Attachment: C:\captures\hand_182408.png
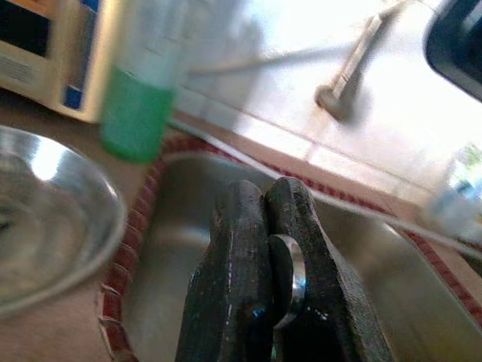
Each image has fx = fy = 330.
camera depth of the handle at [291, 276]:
6.1 centimeters.
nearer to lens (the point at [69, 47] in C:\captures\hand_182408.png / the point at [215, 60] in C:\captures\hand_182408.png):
The point at [69, 47] in C:\captures\hand_182408.png.
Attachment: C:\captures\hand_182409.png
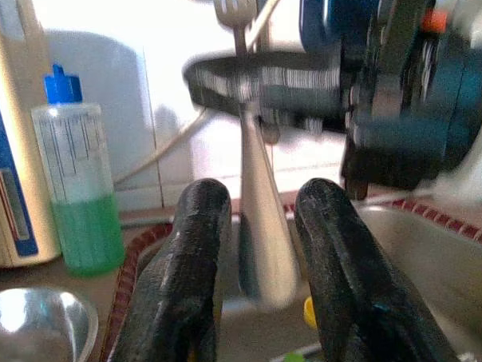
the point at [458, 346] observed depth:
37.8 centimeters.
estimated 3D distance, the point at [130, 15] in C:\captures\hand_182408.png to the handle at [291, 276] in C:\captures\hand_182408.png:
26.3 centimeters.
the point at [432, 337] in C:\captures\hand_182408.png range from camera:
40.1 centimeters.
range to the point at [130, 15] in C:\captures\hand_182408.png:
25.4 centimeters.
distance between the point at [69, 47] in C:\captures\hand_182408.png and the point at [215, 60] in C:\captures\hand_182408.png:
21.6 centimeters.
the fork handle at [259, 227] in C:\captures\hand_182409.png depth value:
9.9 centimeters.
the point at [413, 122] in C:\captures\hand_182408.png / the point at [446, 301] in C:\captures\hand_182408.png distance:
27.3 centimeters.
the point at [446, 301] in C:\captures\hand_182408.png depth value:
40.3 centimeters.
